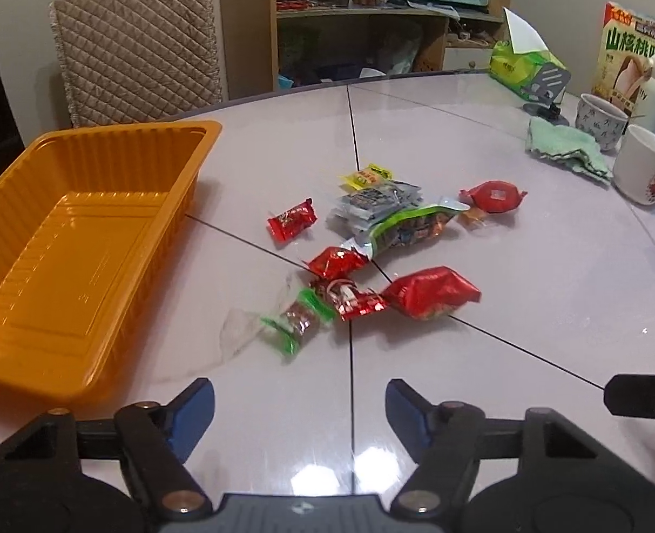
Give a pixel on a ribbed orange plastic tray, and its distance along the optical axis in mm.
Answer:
(59,248), 307 mm

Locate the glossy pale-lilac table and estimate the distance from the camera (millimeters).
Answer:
[528, 281], 311 millimeters

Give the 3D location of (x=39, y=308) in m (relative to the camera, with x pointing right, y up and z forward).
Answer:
(-0.229, -0.031, 0.260)

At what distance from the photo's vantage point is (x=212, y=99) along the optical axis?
3.425 ft

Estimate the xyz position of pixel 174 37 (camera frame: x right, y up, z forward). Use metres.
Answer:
(-0.392, 0.615, 0.887)

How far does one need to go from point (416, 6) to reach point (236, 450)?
4.103 feet

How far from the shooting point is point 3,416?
0.644 feet

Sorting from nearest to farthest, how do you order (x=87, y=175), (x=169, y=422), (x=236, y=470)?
(x=169, y=422)
(x=236, y=470)
(x=87, y=175)

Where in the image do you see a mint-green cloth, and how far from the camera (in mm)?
(569, 148), 445 mm

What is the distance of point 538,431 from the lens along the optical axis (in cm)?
7.7

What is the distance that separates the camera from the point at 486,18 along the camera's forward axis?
113.2 centimetres

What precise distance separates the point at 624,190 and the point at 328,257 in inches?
17.13

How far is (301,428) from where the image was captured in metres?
0.219

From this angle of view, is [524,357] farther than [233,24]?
No

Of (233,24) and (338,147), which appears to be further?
(233,24)

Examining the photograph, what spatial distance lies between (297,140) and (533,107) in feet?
1.467

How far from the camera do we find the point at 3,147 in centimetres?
197.8

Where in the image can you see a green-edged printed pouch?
(412, 224)

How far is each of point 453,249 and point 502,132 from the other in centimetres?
29.2

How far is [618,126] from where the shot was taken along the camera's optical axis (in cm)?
47.2

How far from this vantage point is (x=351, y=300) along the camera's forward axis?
25.4 cm
